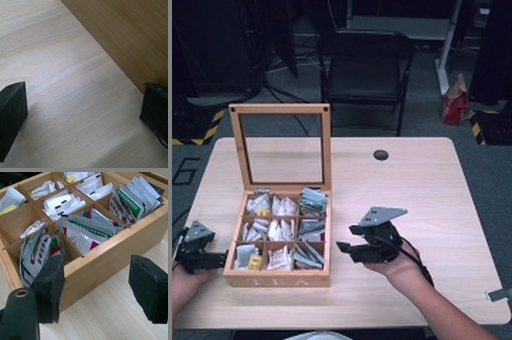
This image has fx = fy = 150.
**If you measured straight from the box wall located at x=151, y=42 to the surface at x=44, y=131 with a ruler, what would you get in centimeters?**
10.9 cm

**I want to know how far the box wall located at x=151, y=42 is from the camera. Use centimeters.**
11.4 cm

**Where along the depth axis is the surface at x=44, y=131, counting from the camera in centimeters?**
12.5 cm

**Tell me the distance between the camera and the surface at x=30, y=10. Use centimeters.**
19.0 cm

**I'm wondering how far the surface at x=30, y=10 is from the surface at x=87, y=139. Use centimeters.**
17.1 cm

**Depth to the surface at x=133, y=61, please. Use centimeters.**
13.9 cm

